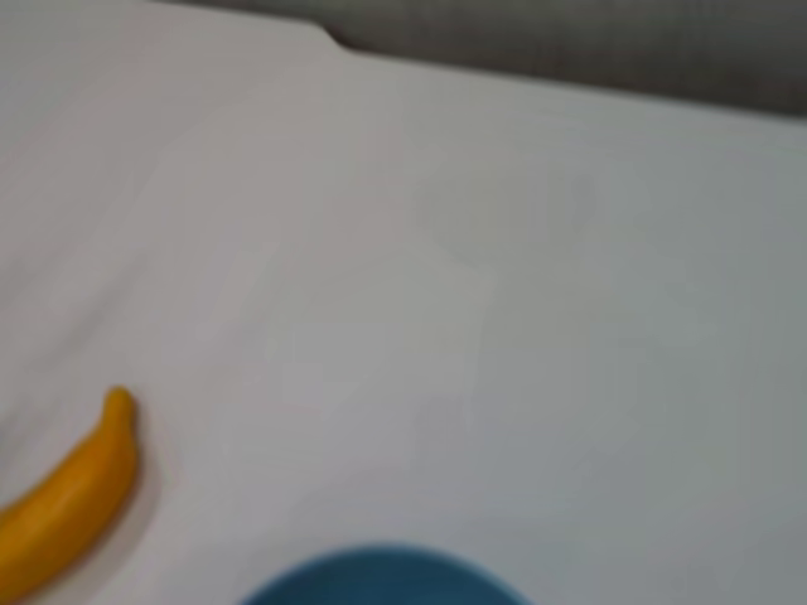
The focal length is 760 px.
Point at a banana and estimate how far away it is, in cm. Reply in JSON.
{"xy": [52, 526], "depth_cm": 34.9}
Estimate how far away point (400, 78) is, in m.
0.52
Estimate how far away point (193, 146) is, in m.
0.52
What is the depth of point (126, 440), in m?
0.38
